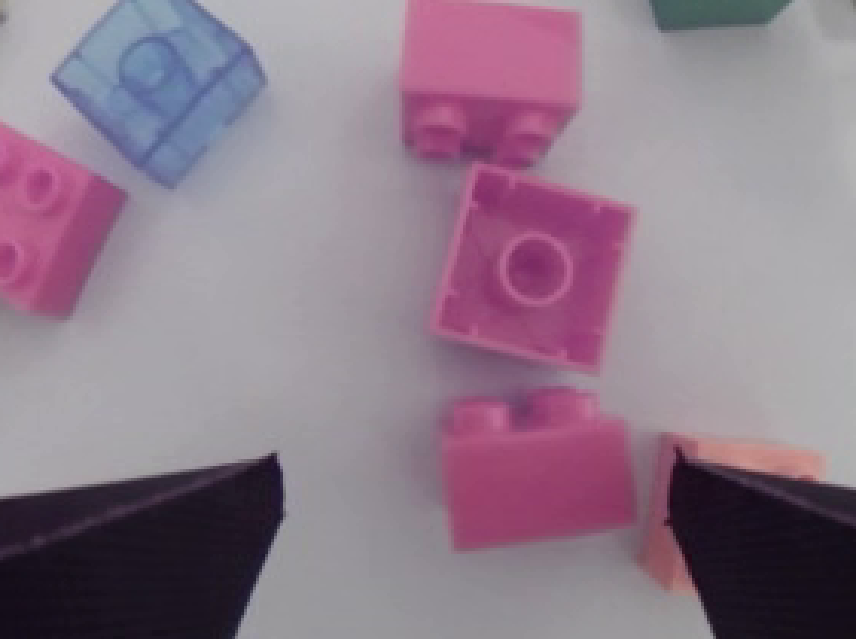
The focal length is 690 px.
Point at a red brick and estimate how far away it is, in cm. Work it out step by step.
Location: (534, 470)
Edges: (442, 477), (629, 453)
Apparent span = √((629 − 442)² + (477 − 453)²) = 189 px
Actual span ≈ 3.0 cm
Depth = focal length × actual span / apparent span = 690 × 3.0 / 189 = 11.0 cm
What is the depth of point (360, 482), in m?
0.14
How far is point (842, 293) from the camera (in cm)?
15.1
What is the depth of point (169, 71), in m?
0.12
